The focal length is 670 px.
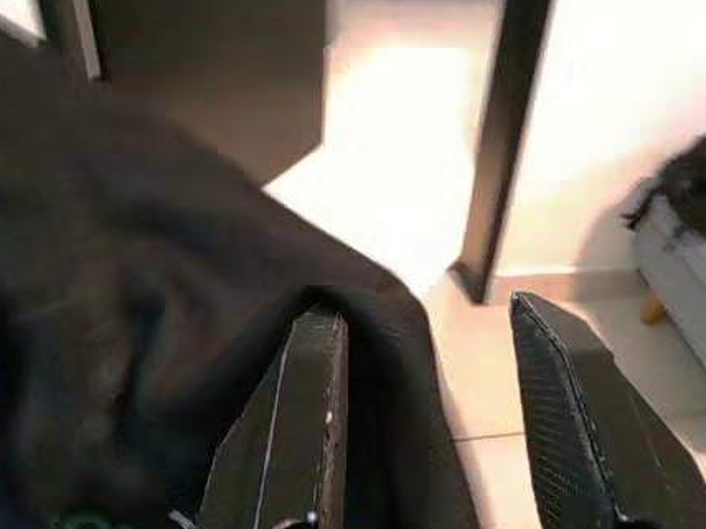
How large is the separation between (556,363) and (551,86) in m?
1.087

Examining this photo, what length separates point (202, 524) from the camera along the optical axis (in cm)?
7.1

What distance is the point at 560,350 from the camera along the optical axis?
0.087m

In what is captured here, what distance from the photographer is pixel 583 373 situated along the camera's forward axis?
0.082 m

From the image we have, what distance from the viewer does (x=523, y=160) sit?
3.815 feet

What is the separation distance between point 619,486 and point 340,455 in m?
0.030

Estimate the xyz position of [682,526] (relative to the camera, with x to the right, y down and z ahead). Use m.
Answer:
(0.032, 0.025, 0.065)

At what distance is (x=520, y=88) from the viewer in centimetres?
109.3

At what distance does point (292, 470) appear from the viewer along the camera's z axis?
74mm

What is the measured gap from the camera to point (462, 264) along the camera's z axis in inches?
55.43

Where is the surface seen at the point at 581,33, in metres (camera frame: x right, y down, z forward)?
(0.366, -0.369, 1.030)

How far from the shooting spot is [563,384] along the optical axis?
0.082 meters

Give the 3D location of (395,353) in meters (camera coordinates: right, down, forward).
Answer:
(0.007, 0.015, 0.111)

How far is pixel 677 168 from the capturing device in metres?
1.103
